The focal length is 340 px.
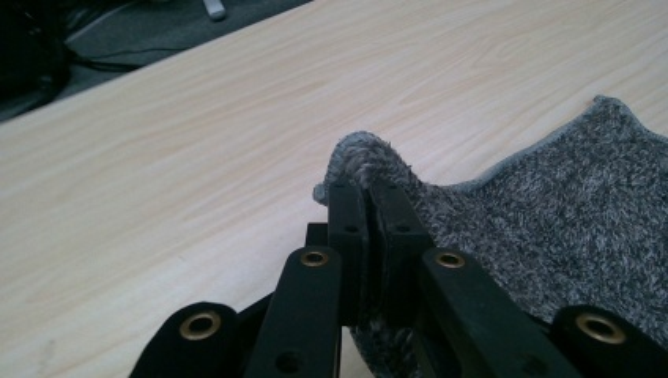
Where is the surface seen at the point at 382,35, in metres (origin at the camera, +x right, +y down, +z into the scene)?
(0.044, -0.141, 0.312)

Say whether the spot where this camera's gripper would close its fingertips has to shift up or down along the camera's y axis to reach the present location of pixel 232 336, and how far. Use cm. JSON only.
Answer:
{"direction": "down", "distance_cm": 1.7}

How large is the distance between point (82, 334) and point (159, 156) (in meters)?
0.125

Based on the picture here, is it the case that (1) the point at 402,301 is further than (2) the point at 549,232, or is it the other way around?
(2) the point at 549,232

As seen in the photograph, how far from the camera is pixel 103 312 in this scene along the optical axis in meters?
0.197

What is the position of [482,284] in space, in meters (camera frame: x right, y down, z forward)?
(0.029, 0.018, 0.066)

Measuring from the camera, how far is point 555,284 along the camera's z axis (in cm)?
17.8

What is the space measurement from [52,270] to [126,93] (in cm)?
15.8

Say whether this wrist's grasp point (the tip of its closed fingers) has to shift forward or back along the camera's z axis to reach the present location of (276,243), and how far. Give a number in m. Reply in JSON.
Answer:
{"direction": "forward", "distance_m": 0.098}

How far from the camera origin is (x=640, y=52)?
0.273 meters

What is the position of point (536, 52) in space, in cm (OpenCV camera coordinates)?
(16.9, -11.4, 28.3)

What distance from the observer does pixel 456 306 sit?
0.060m

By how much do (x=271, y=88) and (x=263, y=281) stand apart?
162mm

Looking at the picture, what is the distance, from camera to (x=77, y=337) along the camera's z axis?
190mm

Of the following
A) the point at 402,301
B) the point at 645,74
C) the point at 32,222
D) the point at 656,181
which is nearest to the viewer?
the point at 402,301

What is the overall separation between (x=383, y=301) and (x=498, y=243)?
0.133m

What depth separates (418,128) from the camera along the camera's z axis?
0.250m

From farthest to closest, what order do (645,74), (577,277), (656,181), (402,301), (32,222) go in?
(645,74) → (32,222) → (656,181) → (577,277) → (402,301)

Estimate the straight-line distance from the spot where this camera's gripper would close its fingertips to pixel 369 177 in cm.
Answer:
1.8

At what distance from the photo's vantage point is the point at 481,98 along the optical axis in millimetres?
261

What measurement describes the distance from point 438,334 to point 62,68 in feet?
5.326

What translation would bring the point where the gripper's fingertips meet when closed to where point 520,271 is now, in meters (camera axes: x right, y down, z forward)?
(0.088, 0.036, 0.065)

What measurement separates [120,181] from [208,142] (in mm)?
68

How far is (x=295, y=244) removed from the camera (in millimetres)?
210

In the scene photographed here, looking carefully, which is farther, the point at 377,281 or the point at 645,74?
the point at 645,74

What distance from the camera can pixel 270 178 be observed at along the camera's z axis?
237 millimetres

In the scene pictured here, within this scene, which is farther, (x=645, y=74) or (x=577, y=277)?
(x=645, y=74)
